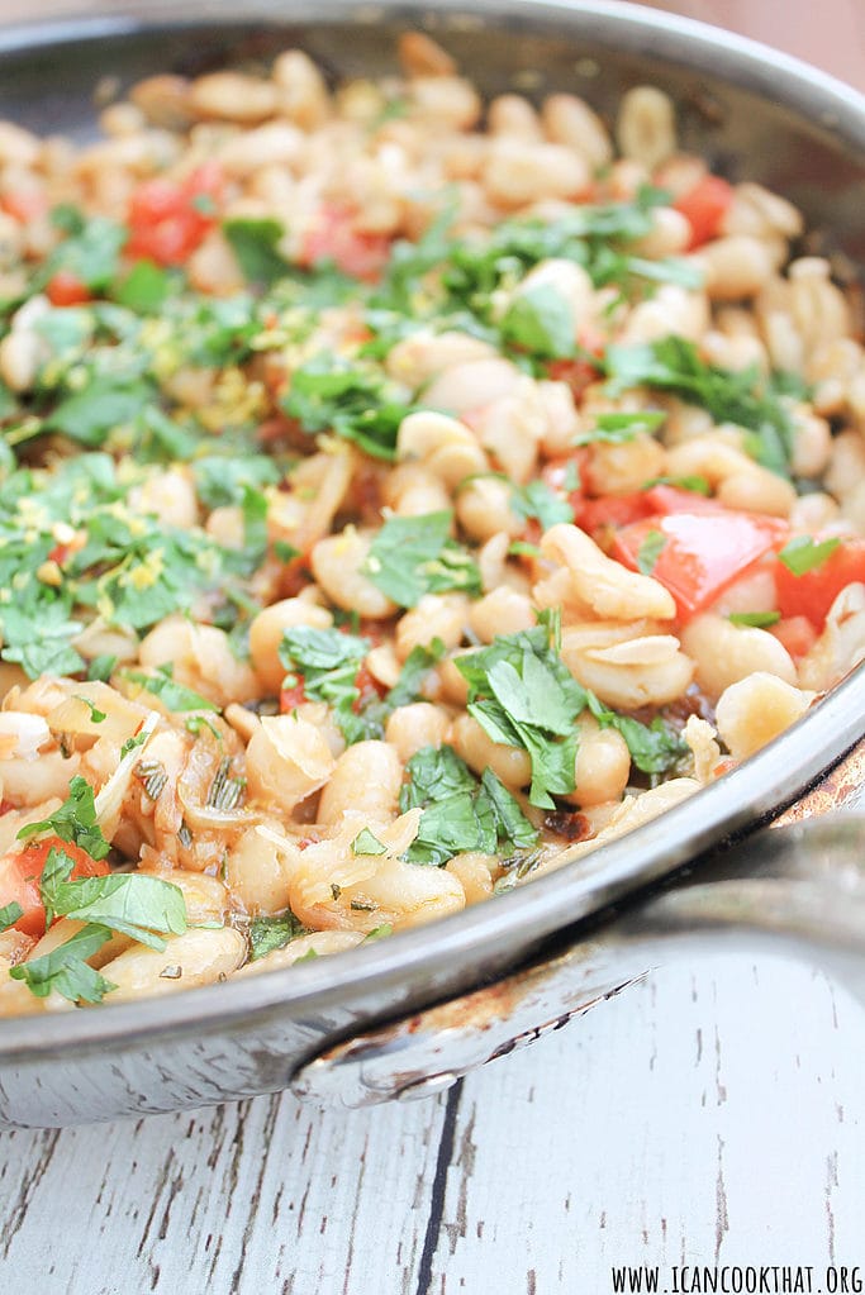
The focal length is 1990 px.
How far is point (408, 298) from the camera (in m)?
0.304
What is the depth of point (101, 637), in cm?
25.5
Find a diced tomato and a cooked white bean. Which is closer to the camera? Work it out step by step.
Diced tomato: at (700, 552), depth ~ 24.9 cm
Cooked white bean: at (175, 963), depth ~ 21.3 cm
Compare the depths: 21.3 < 24.9
Closer: cooked white bean
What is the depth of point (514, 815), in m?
0.234
